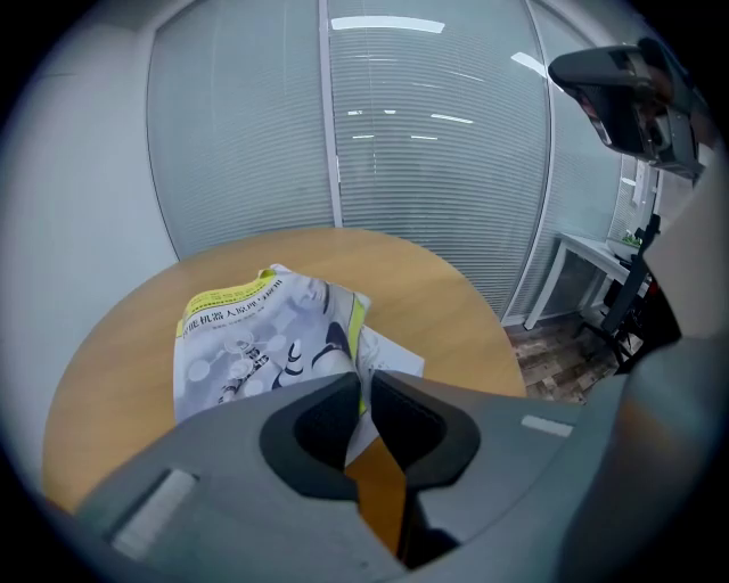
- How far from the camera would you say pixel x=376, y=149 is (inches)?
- The depth is 22 inches.
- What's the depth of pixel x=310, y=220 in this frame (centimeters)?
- Its depth is about 72 centimeters.
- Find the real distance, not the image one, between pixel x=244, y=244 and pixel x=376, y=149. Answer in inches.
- 24 inches
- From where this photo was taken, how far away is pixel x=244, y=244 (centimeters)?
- About 51 centimeters.
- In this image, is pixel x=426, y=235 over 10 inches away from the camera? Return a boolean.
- true
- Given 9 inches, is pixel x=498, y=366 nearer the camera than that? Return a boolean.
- true
